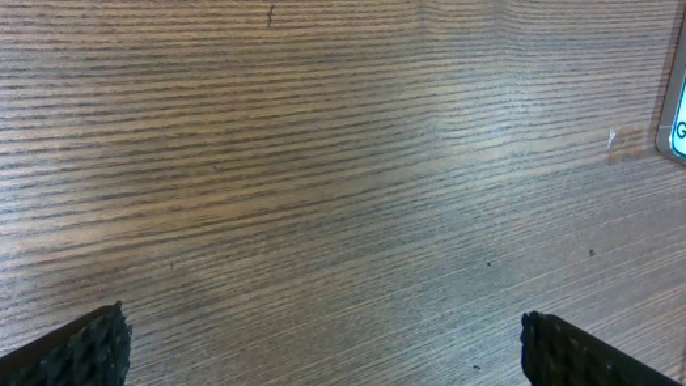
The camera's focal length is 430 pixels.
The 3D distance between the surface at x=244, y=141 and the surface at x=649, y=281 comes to nine inches.
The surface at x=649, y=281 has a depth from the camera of nine inches.
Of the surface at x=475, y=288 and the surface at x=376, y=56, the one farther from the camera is the surface at x=475, y=288.
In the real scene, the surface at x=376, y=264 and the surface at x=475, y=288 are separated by two inches, point to point.
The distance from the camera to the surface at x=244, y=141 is five inches.
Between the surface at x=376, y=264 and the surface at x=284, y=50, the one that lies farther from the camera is the surface at x=376, y=264.
